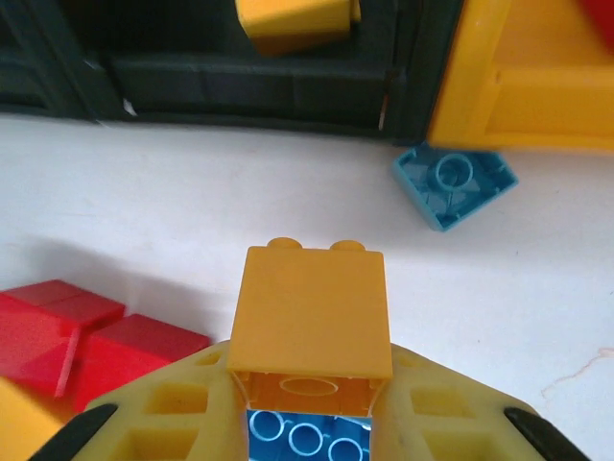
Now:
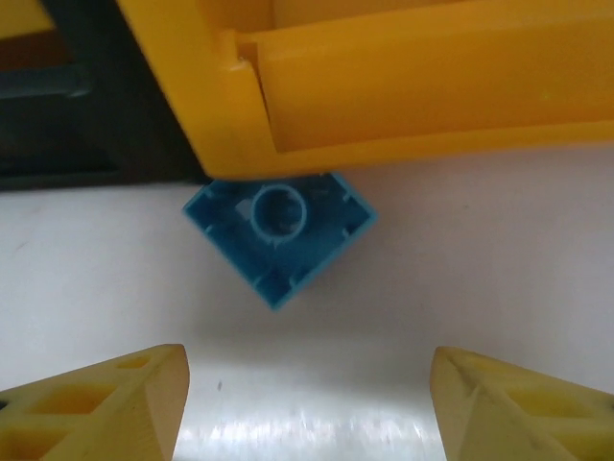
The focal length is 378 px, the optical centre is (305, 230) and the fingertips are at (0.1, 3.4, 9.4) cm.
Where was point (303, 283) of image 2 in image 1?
[465, 217]
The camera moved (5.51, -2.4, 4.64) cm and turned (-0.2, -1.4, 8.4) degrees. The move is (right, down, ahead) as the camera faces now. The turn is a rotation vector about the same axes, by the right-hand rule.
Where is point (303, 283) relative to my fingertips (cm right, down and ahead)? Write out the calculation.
In image 1: (465, 217)
Lens distortion: small
Corrected for the turn = (465, 217) rotated by (0.2, 1.4, -8.4) degrees = (472, 191)
Parallax in x = 472 - 303 = 169 px
Pixels from centre = 472 - 305 = 167 px
Depth = (focal length · move right - pixels from centre · move ahead) / parallax = (378 · 5.51 - 167 · 4.64) / 169 = (2082.78 - 774.88) / 169 = 1307.9 / 169 = 7.7 cm
Right of the camera = (x - centre x) · depth / focal length = (303 - 305) · 7.7 / 378 = 0.0 cm
Down from the camera = (y - centre y) · depth / focal length = (283 - 230) · 7.7 / 378 = 1.1 cm
Offset = (right, down, depth) - fingertips = (0.0, 1.1, 7.7) - (0.1, 3.4, 9.4) = (-0.1, -2.3, -1.7) cm
Would the fingertips close on that exact spot? no
